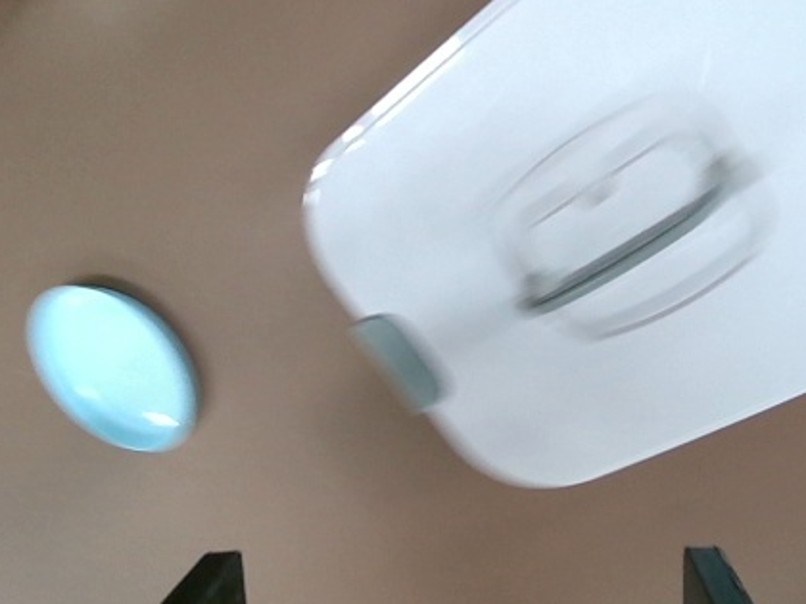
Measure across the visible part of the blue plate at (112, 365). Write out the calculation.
True size ≈ 19.9 cm
Opposite edges: (42, 295), (183, 436)
Size in pixels = √((183 − 42)² + (436 − 295)²) = 199 px
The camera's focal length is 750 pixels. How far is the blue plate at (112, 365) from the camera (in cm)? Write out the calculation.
Depth = focal length × true size ÷ size in pixels = 750 × 19.9 ÷ 199 = 75.0 cm
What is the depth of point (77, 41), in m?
0.613
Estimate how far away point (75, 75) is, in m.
0.628
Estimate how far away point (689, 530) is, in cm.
61.0
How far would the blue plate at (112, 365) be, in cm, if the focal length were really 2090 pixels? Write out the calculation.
Depth = focal length × true size ÷ size in pixels = 2090 × 19.9 ÷ 199 = 209.0 cm
